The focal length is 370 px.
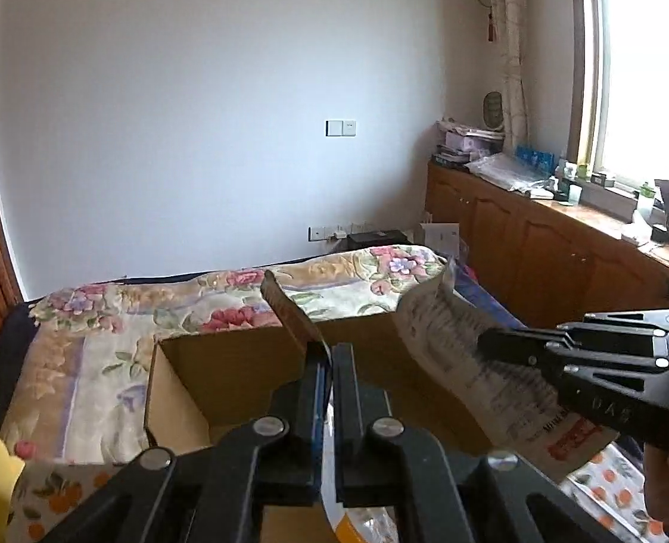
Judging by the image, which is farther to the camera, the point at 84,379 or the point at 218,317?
the point at 218,317

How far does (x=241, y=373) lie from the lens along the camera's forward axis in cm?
34.3

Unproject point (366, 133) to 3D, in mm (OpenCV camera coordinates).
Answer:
(177, -766, 1931)

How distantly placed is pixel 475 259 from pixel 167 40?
1950 mm

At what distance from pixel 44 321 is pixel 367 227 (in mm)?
1797

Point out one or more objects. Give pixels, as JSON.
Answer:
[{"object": "orange packet", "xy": [366, 531]}]

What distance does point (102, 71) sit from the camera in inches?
51.16

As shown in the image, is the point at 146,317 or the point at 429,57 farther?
the point at 429,57

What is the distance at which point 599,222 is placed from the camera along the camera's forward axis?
1.189 metres

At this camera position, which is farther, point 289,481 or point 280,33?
point 280,33

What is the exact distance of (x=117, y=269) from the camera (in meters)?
1.772

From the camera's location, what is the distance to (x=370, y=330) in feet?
1.202

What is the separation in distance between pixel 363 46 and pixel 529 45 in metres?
0.960

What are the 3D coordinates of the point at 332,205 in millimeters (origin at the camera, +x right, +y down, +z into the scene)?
(-13, -375, 2063)

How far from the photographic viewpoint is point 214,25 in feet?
4.609

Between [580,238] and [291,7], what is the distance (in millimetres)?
1717

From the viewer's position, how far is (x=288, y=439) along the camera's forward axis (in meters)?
0.077

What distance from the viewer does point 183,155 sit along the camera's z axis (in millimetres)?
1654
